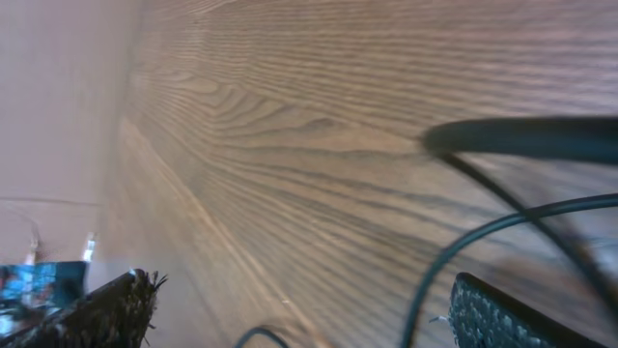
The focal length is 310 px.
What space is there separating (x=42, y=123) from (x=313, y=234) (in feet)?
2.28

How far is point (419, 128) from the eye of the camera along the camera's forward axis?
6.11 inches

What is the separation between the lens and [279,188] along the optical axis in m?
0.23

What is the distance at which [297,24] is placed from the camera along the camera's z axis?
241mm

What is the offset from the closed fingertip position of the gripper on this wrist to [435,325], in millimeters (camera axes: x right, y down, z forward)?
(58, 33, 42)

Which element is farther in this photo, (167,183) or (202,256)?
(167,183)

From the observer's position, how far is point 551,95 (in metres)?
0.12

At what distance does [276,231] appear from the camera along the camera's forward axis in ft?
0.75

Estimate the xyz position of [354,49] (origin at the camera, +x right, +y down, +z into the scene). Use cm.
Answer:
(3.0, -7.6, 19.4)

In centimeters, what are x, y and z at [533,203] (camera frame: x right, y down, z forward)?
(8.6, 1.2, 11.7)

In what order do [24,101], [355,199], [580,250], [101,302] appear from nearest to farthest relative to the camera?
[101,302], [580,250], [355,199], [24,101]

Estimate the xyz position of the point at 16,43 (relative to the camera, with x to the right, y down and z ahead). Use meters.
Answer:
(-0.529, -0.237, 0.569)

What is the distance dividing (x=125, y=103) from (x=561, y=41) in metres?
0.73

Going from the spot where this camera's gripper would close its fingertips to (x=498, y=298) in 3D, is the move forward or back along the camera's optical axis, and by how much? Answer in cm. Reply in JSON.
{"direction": "back", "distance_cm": 2.0}

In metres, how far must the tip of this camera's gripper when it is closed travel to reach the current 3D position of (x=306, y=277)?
0.11

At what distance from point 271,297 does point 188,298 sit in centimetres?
14.4

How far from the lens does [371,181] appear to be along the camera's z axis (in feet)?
0.56

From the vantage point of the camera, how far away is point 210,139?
0.33 m

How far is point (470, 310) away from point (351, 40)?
0.544 feet

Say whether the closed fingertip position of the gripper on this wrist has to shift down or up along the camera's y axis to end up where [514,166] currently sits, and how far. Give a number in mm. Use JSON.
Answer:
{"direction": "up", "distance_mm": 37}

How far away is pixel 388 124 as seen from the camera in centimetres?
16.9

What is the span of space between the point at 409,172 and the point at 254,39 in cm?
20.6

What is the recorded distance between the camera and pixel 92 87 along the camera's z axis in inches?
25.90

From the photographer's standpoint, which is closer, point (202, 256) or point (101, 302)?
point (101, 302)

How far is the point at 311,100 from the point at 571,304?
171 mm

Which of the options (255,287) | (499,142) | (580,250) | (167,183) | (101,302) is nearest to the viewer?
(101,302)

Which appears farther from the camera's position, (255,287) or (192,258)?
(192,258)
